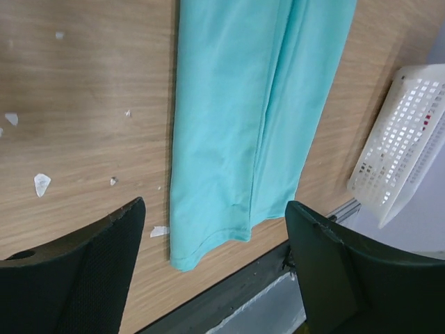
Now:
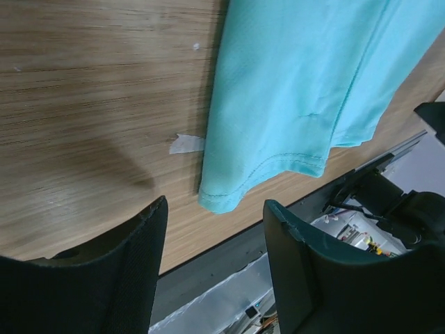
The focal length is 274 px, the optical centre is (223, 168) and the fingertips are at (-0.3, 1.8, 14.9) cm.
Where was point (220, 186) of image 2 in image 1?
[181, 253]
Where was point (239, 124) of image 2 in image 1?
[186, 218]
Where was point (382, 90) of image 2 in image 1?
[289, 177]
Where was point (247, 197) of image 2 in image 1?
[206, 260]
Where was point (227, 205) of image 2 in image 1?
[187, 264]
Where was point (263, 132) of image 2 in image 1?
[203, 219]
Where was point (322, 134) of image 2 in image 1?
[244, 215]
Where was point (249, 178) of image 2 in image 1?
[201, 246]
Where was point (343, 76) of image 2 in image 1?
[246, 183]
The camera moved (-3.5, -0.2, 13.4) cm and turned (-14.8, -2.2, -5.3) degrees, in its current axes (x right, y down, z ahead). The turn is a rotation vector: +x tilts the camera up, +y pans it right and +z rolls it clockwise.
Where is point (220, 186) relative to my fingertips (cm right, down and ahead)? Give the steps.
Same point in image 1: (181, 253)
Lens distortion: small
Without the rotation = (181, 253) rotated by (14.8, 2.2, 5.3) degrees = (189, 176)
Shift in x = 189 - 220 = -31 px
Pixels from centre = 189 - 223 = -34 px
Depth = (focal length × move right - pixels from centre × move ahead) / shift = (274 × (-3.5) - (-34) × 13.4) / (-31) = (-959 - (-455.6)) / (-31) = -503.4 / (-31) = 16.2 cm
Right of the camera = (x - centre x) × depth / focal length = (220 - 223) × 16.2 / 274 = -0.2 cm
Down from the camera = (y - centre y) × depth / focal length = (186 - 168) × 16.2 / 274 = 1.1 cm
Offset = (right, down, depth) - fingertips = (-0.2, 1.1, 16.2) - (-0.3, 1.8, 14.9) = (0.1, -0.7, 1.3) cm
Between the fingers? maybe
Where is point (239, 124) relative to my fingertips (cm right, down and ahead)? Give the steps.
Same point in image 1: (186, 218)
Lens distortion: small
Without the rotation = (186, 218) rotated by (14.8, 2.2, 5.3) degrees = (196, 144)
Shift in x = 196 - 239 = -43 px
Pixels from centre = 196 - 223 = -27 px
Depth = (focal length × move right - pixels from centre × move ahead) / shift = (274 × (-3.5) - (-27) × 13.4) / (-43) = (-959 - (-361.8)) / (-43) = -597.2 / (-43) = 13.9 cm
Right of the camera = (x - centre x) × depth / focal length = (239 - 223) × 13.9 / 274 = 0.8 cm
Down from the camera = (y - centre y) × depth / focal length = (124 - 168) × 13.9 / 274 = -2.2 cm
Offset = (right, down, depth) - fingertips = (0.8, -2.2, 13.9) - (-0.3, 1.8, 14.9) = (1.1, -4.0, -1.0) cm
Between the fingers? no
